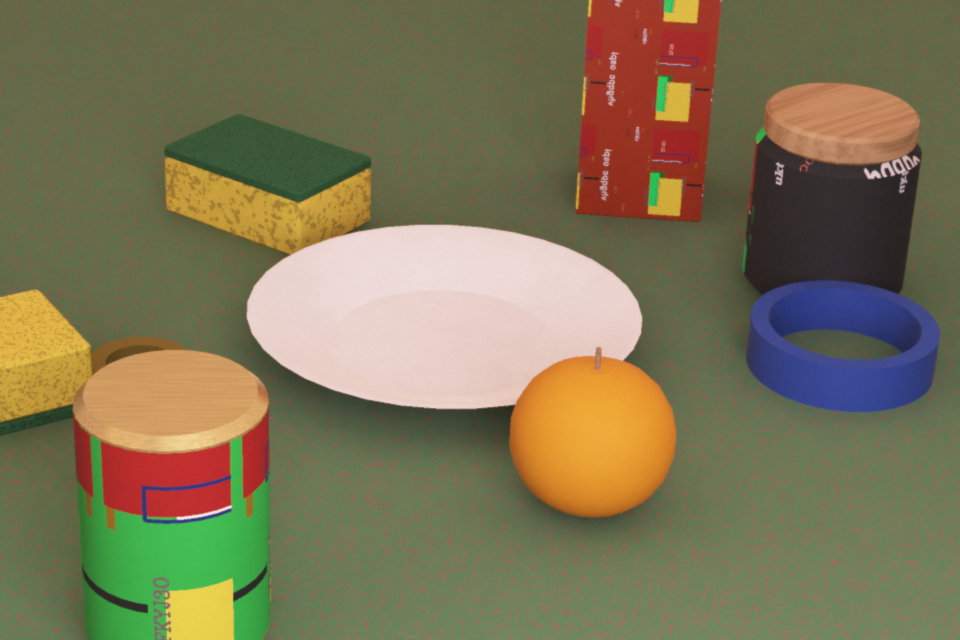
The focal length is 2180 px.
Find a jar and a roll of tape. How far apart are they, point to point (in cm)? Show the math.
Jar: pixel (832, 188), depth ≈ 110.5 cm
Roll of tape: pixel (839, 374), depth ≈ 104.7 cm
Offset across the image ≈ 9.3 cm
Depth offset = 110.5 − 104.7 = 5.8 cm
Straight-line distance = √(offset across the image² + depth offset²) = √(9.3² + 5.8²) = 11.0 cm
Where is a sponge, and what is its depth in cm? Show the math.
Position in the image: (267, 184)
Opposite edges: (165, 151), (369, 218)
Apparent size = √((369 − 165)² + (218 − 151)²) = 215 px
Physical size ≈ 11.9 cm
Distance = focal length × physical size ÷ apparent size = 2180 × 11.9 ÷ 215 = 120.7 cm
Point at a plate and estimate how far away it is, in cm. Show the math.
Position in the image: (438, 313)
Opposite edges: (247, 316), (641, 316)
Apparent size = 641 − 247 = 394 px
Physical size ≈ 19.6 cm
Distance = focal length × physical size ÷ apparent size = 2180 × 19.6 ÷ 394 = 108.4 cm
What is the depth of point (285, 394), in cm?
105.0
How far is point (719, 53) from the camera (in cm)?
148.3
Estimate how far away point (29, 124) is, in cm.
133.0
